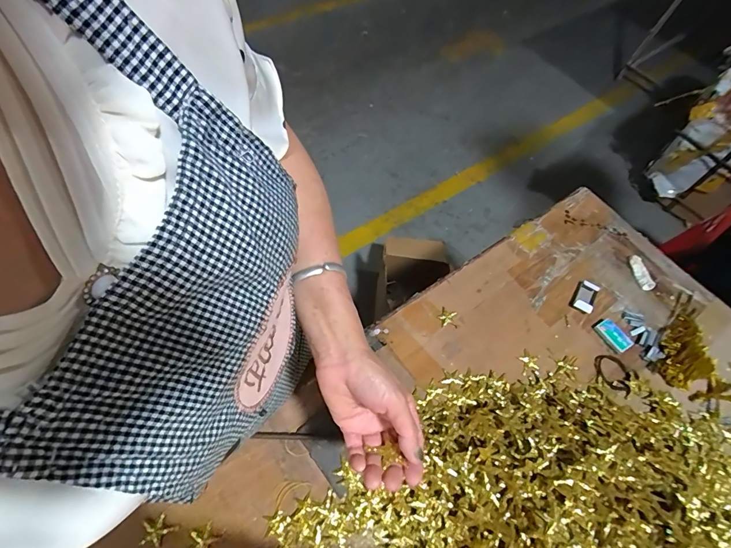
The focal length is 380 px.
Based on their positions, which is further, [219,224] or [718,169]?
[718,169]

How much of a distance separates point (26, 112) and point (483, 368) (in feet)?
1.846

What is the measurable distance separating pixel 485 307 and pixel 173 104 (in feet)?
1.795

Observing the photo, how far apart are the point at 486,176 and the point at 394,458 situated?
162.6cm

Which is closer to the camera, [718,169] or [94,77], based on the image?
[94,77]

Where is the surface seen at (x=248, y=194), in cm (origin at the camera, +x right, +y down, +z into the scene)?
(-6.8, -4.7, 22.4)

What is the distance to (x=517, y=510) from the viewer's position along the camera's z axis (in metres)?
0.415

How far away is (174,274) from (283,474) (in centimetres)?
39.1

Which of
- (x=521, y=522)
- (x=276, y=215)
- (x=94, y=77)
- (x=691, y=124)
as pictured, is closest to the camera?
(x=94, y=77)

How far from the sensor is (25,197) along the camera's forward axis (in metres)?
0.155

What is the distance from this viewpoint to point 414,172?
5.744 feet

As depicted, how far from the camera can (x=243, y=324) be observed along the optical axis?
9.28 inches

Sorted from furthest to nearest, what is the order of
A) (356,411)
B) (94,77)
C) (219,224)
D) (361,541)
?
(361,541), (356,411), (219,224), (94,77)

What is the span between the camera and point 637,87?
2.042 metres

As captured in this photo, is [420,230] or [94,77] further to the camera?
[420,230]

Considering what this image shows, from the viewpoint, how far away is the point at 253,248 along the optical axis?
0.751 ft

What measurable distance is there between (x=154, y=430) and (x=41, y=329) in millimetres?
74

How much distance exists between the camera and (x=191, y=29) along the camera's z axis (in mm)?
191

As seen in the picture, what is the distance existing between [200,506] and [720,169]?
1946mm

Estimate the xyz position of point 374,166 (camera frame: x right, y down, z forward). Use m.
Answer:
(0.044, -0.532, 1.893)

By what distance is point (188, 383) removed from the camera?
214 mm

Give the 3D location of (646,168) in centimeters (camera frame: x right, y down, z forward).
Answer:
(124.6, -46.7, 169.6)

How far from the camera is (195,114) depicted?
19.8cm
